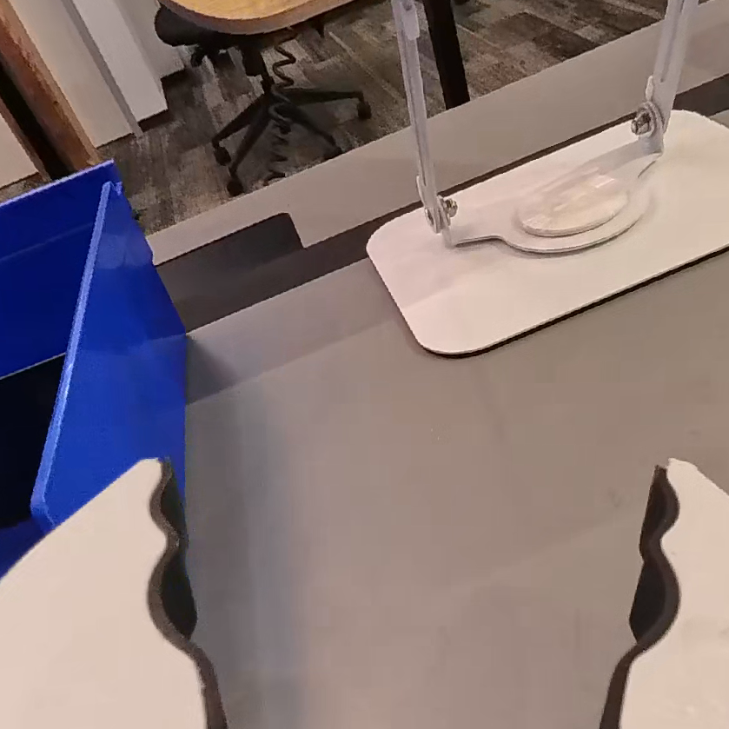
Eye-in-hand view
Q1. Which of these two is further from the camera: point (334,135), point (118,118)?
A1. point (118,118)

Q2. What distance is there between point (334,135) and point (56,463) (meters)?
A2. 3.000 m

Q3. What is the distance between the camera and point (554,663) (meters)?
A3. 0.211 m

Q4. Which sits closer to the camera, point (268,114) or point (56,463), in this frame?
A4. point (56,463)

